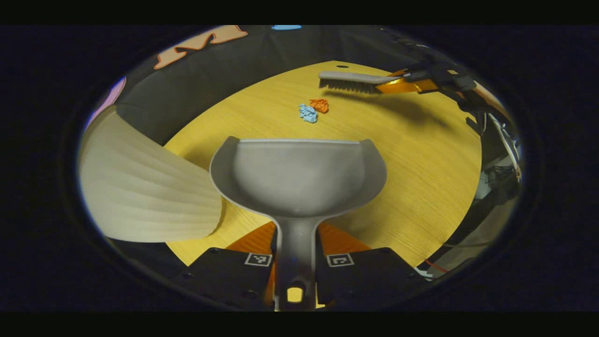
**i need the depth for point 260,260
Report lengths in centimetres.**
approximately 6.3cm

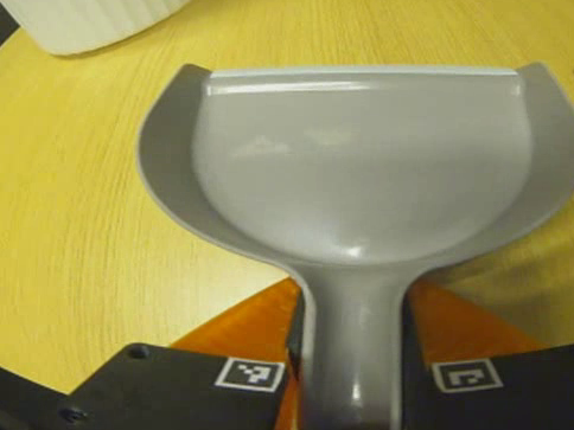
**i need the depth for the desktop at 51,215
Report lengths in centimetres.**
approximately 17.2cm

